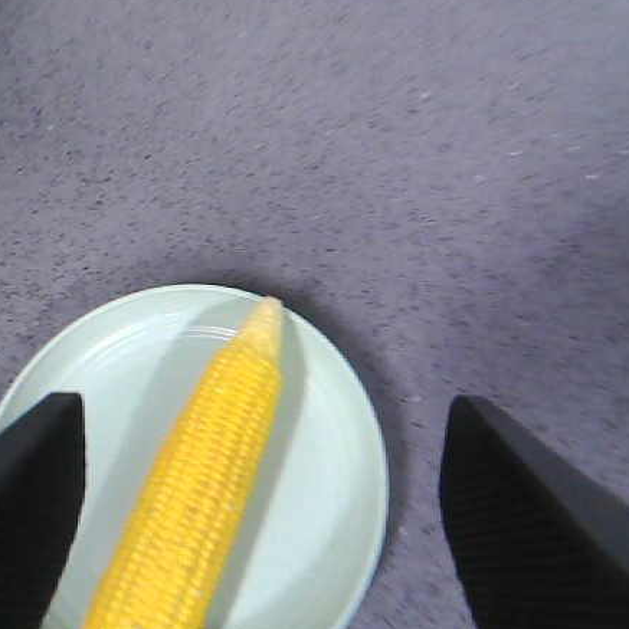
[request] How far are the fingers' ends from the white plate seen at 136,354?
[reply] about 26.2cm
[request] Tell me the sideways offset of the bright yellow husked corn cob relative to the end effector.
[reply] 4.5cm to the left
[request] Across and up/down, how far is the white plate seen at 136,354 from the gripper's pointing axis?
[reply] 6.9cm to the left / 10.5cm down
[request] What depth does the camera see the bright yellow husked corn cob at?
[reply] about 29.5cm
